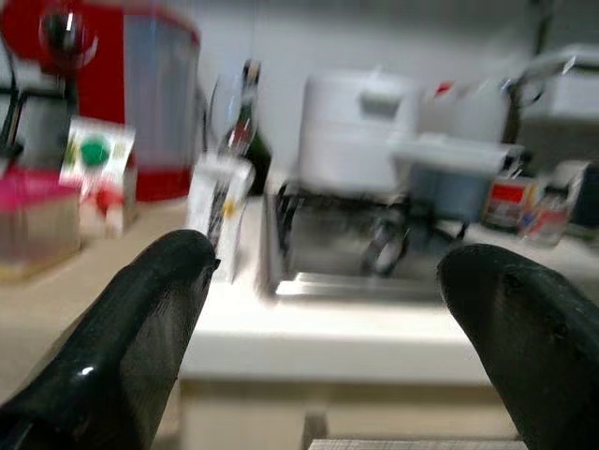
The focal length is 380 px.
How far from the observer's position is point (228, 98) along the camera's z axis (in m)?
0.740

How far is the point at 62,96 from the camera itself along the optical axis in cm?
58.1

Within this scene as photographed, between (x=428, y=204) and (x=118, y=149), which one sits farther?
(x=428, y=204)

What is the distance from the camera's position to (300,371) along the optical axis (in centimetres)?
26.1

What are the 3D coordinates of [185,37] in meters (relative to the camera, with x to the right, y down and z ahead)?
(-0.169, -0.275, 0.568)

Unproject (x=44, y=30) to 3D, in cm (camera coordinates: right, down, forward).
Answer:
(-33.1, -24.9, 49.5)

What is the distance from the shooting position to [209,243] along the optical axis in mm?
103

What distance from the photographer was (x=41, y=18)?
0.493m

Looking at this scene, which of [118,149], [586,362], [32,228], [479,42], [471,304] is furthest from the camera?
[479,42]

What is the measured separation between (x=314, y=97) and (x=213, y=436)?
0.467 metres

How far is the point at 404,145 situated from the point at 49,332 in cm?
46.4

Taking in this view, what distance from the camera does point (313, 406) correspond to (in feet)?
0.922

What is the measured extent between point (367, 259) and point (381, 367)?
0.112 m

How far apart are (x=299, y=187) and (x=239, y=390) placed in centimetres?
43.3

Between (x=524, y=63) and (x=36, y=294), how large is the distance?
943 mm

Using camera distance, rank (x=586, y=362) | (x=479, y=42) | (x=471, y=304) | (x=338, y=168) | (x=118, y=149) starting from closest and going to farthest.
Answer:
1. (x=586, y=362)
2. (x=471, y=304)
3. (x=118, y=149)
4. (x=338, y=168)
5. (x=479, y=42)

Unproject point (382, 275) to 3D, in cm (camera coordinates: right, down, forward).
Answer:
(7.3, 4.7, 32.9)

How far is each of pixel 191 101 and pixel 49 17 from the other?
0.208 m

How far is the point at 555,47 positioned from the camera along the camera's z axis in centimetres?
80.0

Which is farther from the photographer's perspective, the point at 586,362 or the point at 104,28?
the point at 104,28

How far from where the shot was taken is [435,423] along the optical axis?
29.2cm

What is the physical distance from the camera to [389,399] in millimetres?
284

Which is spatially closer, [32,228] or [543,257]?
[32,228]
